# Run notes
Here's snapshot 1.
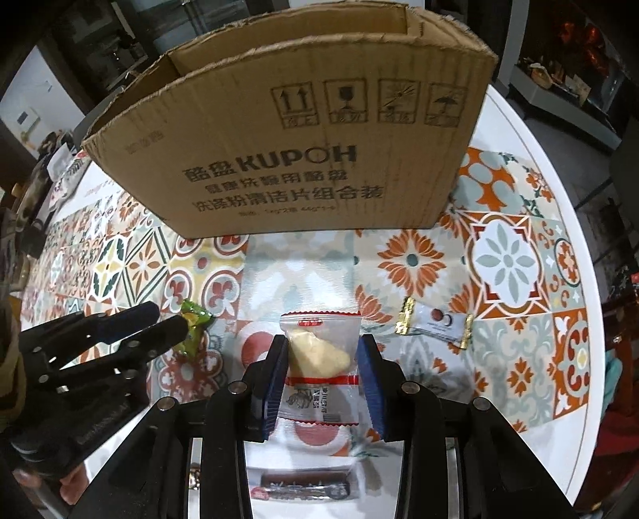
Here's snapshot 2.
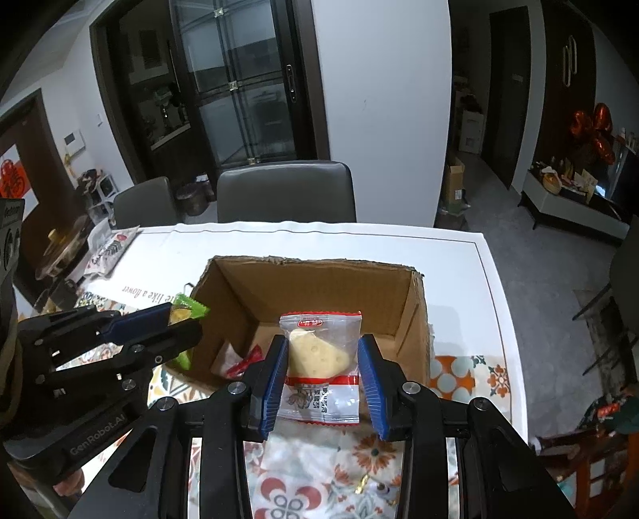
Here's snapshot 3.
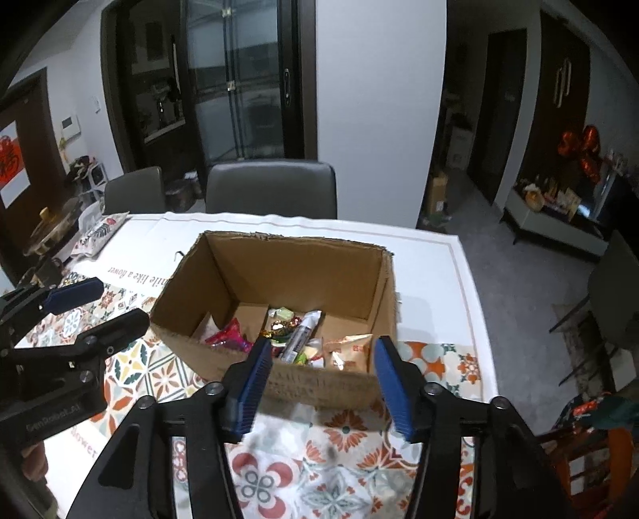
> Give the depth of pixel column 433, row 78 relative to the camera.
The camera is 774 millimeters from pixel column 433, row 78.
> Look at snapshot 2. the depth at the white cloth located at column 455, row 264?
Estimated at 427 millimeters.
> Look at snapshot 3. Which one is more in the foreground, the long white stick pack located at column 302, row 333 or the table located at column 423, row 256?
It's the long white stick pack.
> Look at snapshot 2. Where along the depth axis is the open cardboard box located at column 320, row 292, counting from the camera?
284 millimeters or so.
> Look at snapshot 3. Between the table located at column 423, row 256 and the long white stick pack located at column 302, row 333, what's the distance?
About 311 millimeters.
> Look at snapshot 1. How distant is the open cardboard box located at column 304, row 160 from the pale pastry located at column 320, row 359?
Roughly 104 millimeters.
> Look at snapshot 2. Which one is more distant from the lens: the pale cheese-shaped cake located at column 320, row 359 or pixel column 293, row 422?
I'd go with pixel column 293, row 422.
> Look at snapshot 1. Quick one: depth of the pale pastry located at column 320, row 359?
Roughly 121 millimeters from the viewpoint.
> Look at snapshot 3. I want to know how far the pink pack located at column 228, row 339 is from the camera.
Somewhere near 295 millimeters.
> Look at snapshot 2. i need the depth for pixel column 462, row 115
About 2282 millimeters from the camera.
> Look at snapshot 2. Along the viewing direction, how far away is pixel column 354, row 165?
Approximately 1188 millimeters.
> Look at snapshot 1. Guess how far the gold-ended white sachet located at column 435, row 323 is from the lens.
154 millimeters.
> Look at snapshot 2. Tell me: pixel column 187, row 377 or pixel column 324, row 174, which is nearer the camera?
Pretty sure it's pixel column 187, row 377.
